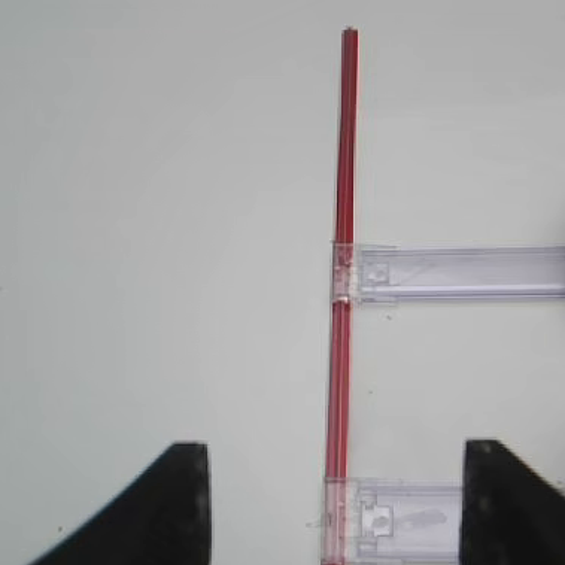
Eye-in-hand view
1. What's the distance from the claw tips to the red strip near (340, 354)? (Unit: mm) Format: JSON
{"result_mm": 261}
